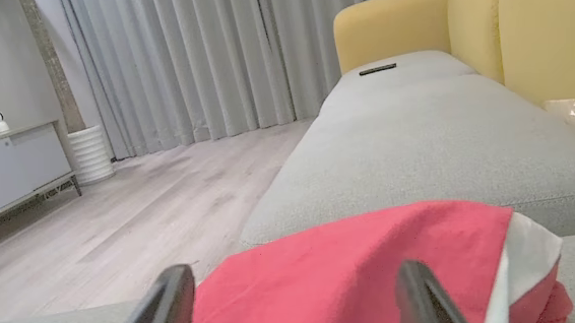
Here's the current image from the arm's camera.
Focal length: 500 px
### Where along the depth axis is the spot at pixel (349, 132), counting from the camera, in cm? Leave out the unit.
106.0

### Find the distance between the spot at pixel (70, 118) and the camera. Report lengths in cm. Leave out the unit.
348.8

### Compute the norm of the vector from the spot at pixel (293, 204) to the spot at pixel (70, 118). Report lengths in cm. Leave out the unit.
313.7

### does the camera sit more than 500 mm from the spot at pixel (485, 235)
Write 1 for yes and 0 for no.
0

